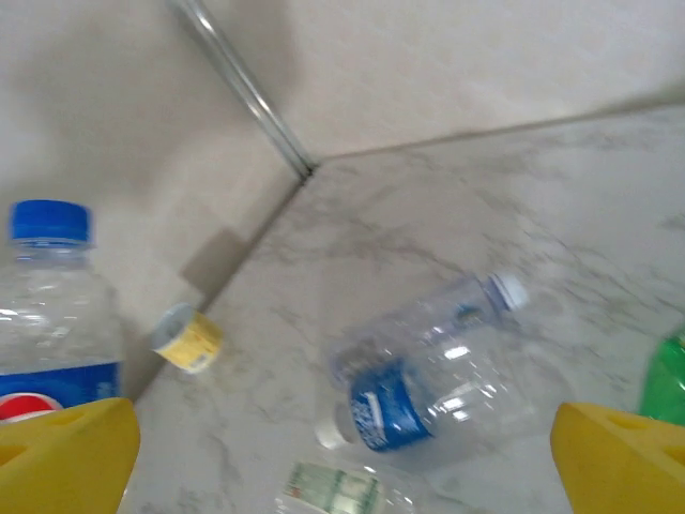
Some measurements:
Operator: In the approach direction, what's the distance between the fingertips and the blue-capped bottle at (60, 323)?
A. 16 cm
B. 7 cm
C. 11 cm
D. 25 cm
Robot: B.
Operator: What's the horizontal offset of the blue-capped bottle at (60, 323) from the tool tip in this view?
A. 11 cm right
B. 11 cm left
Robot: B.
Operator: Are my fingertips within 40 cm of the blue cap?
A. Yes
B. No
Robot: A.
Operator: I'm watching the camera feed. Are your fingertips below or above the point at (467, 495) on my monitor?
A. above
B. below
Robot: A.
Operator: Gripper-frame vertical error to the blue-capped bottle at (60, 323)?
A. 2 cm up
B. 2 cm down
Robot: B.
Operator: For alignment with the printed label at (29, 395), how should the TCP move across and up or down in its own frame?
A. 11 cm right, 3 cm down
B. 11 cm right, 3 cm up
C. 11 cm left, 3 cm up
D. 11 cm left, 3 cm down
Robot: D.
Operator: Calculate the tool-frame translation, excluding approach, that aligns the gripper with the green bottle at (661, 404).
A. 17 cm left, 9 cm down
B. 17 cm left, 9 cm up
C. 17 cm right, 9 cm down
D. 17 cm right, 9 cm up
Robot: C.
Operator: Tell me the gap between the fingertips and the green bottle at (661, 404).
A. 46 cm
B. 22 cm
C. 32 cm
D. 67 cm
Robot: B.
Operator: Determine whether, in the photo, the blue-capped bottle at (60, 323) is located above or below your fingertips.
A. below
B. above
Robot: B.
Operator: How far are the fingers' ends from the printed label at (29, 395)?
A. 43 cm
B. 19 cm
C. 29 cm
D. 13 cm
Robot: D.
